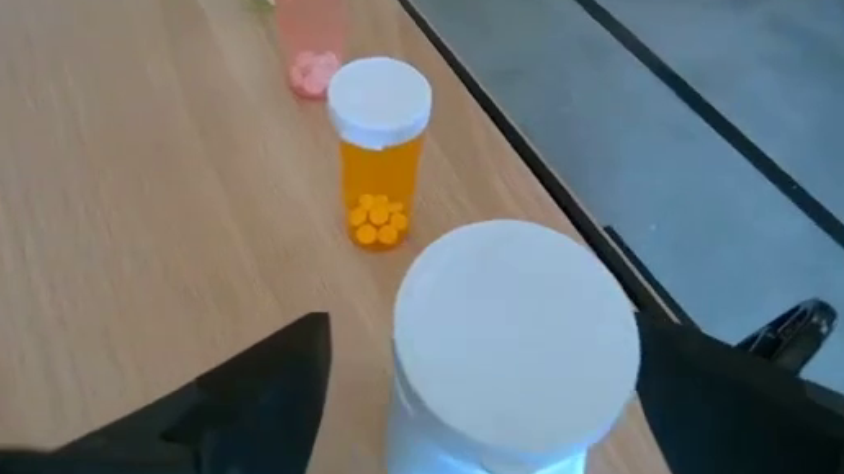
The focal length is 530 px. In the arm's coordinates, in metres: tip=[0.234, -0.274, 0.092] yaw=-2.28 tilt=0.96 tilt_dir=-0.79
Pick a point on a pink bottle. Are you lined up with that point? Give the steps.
Pink bottle: at (321, 15)
Going straight down, the gripper lands at: (489, 341)
Error right in the image ≈ -0.051 m
Error up in the image ≈ 0.125 m
Image right, in the arm's axes = (cos(yaw), sin(yaw)) = (cos(-2.28), sin(-2.28)) = (-0.651, -0.759)
Image up, in the arm's axes = (-sin(yaw), cos(yaw)) = (0.759, -0.651)
Move = error right × image right + error up × image up = -0.051 × (-0.651, -0.759) + 0.125 × (0.759, -0.651) = (0.128, -0.043) m
New position = tip + move = (0.234, -0.274) + (0.128, -0.043) = (0.362, -0.317) m
Distance to move = √(0.128² + (-0.043)²) = 0.135 m
Lined up (within 0.02 m)? 0.135 ≥ 0.02, so no
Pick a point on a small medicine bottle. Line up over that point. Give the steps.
Small medicine bottle: at (380, 92)
Going straight down, the gripper lands at: (489, 341)
Error right in the image ≈ -0.026 m
Error up in the image ≈ 0.059 m
Image right, in the arm's axes = (cos(yaw), sin(yaw)) = (cos(-2.28), sin(-2.28)) = (-0.651, -0.759)
Image up, in the arm's axes = (-sin(yaw), cos(yaw)) = (0.759, -0.651)
Move = error right × image right + error up × image up = -0.026 × (-0.651, -0.759) + 0.059 × (0.759, -0.651) = (0.062, -0.019) m
New position = tip + move = (0.234, -0.274) + (0.062, -0.019) = (0.296, -0.293) m
Distance to move = √(0.062² + (-0.019)²) = 0.065 m
Lined up before the move (within 0.02 m)? 0.065 ≥ 0.02, so no
